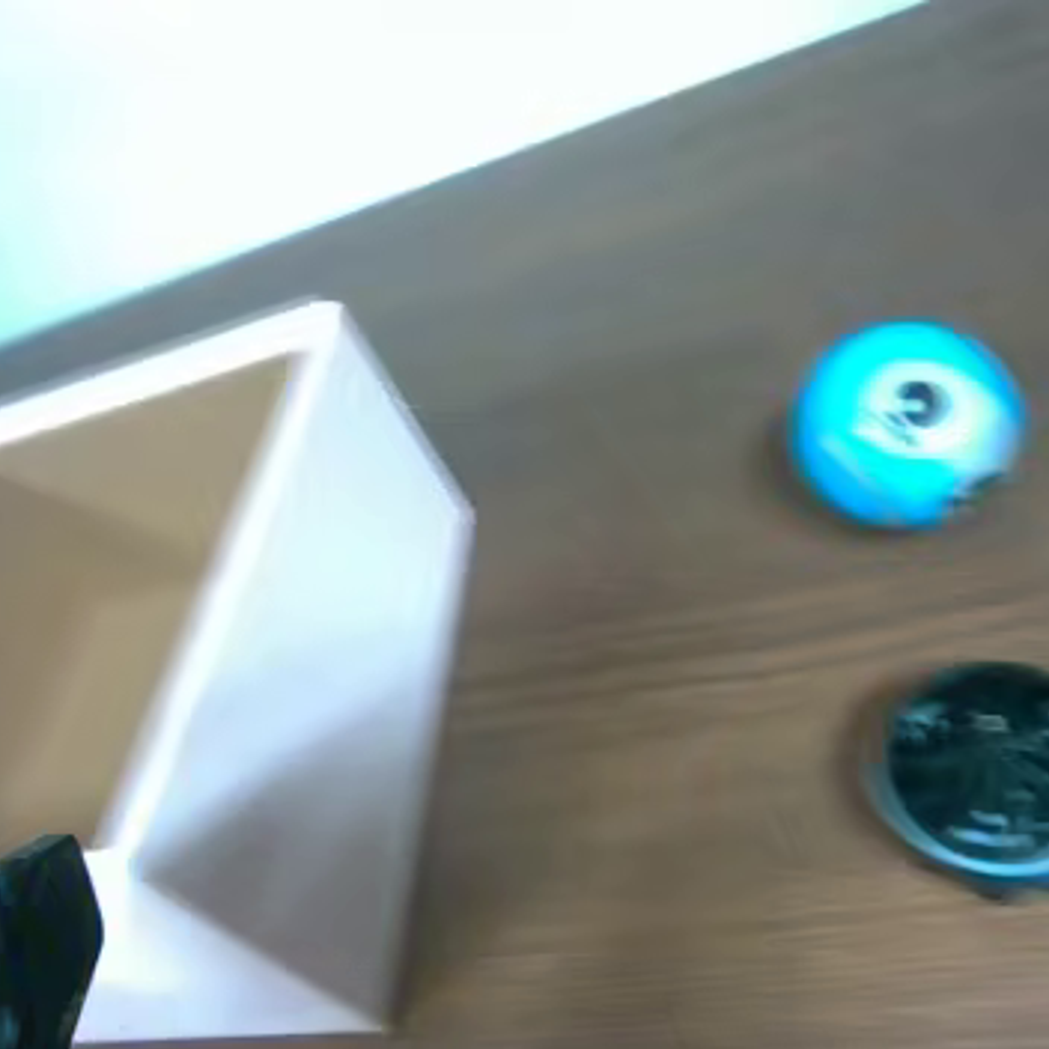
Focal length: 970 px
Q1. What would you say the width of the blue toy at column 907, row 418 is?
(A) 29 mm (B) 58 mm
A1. (B) 58 mm

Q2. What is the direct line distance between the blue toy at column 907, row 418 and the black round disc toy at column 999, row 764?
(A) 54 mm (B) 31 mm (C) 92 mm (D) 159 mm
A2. (C) 92 mm

